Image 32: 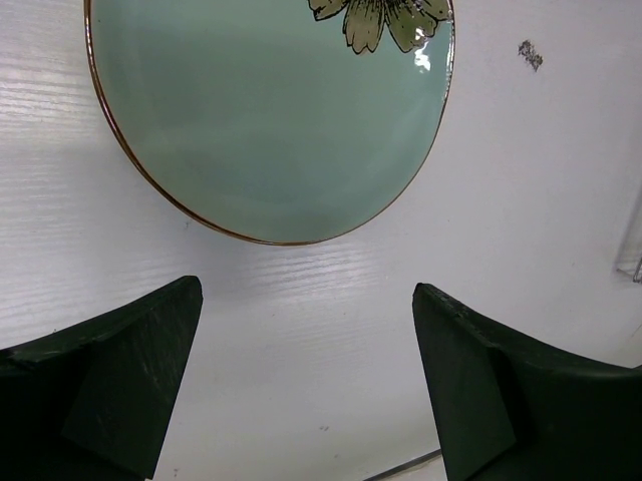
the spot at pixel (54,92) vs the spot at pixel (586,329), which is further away My answer is the spot at pixel (586,329).
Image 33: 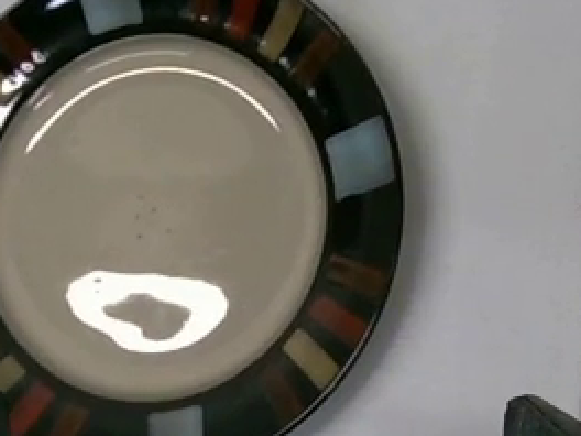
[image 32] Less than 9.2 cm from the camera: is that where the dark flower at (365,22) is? no
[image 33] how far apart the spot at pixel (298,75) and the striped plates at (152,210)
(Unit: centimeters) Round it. ~9 cm
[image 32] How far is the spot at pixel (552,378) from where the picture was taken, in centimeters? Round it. That's 6 cm.
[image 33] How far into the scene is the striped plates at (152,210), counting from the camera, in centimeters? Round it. Roughly 38 cm from the viewpoint.
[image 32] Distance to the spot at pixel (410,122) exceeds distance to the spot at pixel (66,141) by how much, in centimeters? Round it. Roughly 6 cm.
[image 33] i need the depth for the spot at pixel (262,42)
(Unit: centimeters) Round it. Maybe 37 cm.
